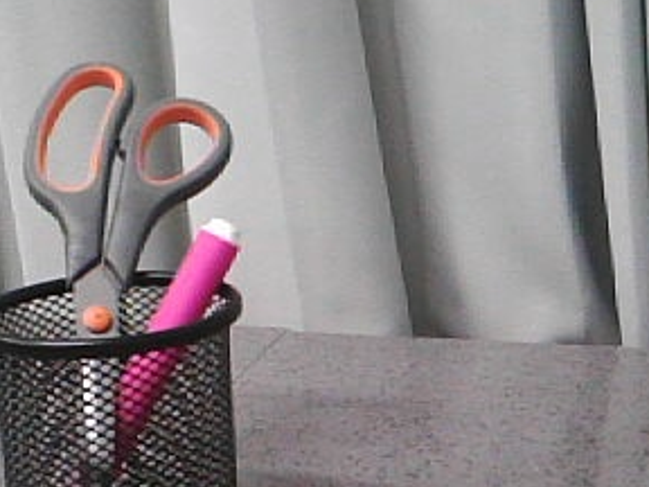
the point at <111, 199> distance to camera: 43 cm
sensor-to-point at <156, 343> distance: 34 cm
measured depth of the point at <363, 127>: 63 cm
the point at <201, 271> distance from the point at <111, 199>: 6 cm
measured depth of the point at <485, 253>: 64 cm
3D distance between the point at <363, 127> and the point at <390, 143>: 2 cm
